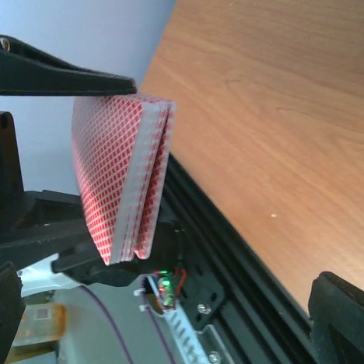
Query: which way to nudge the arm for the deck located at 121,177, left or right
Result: Left, judging by the image.
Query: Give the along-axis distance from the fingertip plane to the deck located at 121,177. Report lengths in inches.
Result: 1.2 inches.
